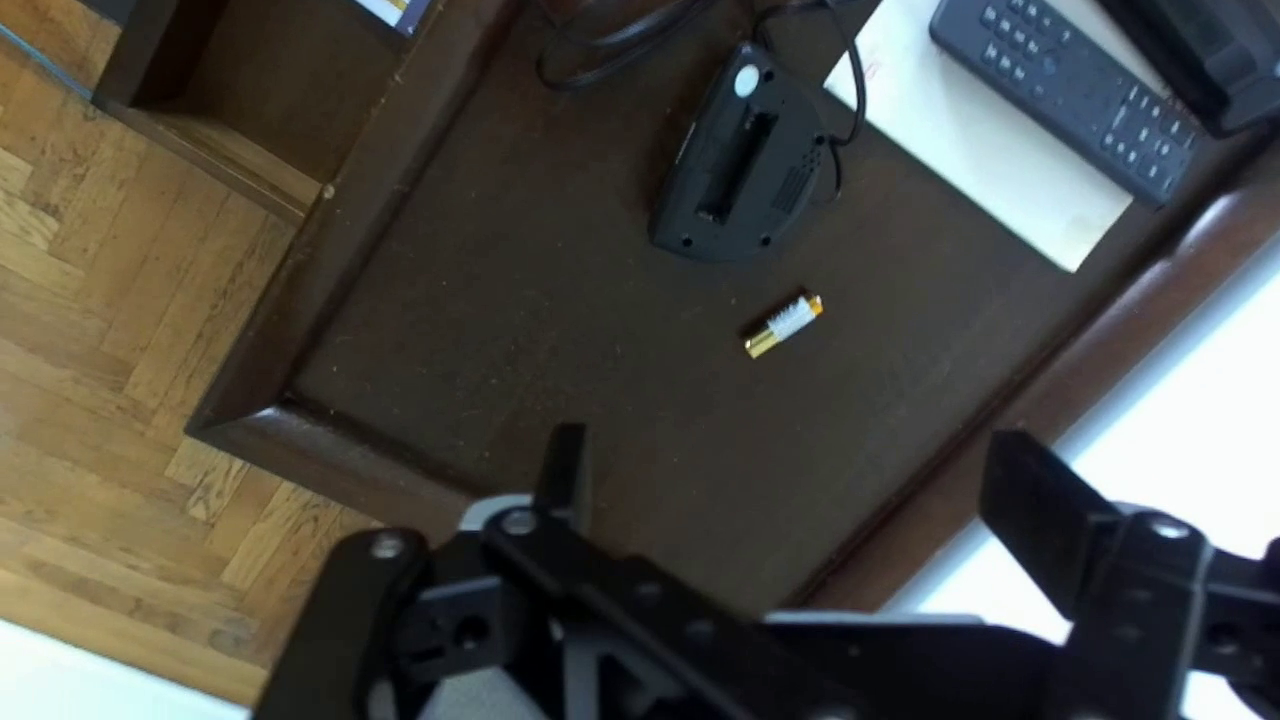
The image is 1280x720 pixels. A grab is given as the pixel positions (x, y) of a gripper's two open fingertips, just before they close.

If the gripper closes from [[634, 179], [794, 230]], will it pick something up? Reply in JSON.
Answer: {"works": true}

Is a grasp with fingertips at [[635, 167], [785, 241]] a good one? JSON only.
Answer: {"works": true}

